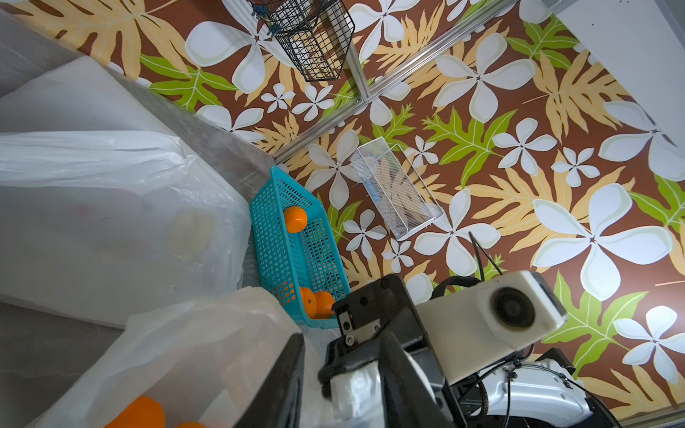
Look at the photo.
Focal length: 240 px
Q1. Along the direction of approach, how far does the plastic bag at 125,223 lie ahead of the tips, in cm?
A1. 21.1 centimeters

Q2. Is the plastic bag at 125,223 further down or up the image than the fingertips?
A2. Up

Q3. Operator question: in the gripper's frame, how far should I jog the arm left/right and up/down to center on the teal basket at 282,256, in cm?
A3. 11.5 centimeters to the left, 19.6 centimeters down

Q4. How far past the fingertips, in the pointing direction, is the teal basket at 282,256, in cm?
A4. 31.9 centimeters

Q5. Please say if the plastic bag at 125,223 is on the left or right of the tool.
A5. Left

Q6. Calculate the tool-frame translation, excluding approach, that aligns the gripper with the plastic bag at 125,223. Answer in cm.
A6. 28.2 centimeters to the left, 6.7 centimeters down

